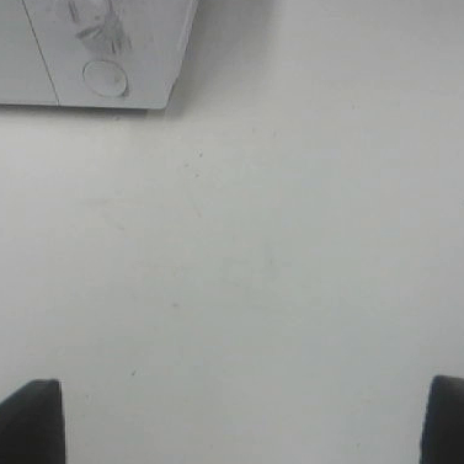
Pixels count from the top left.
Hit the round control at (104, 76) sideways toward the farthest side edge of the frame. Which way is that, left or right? right
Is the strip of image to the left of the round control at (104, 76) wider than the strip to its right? no
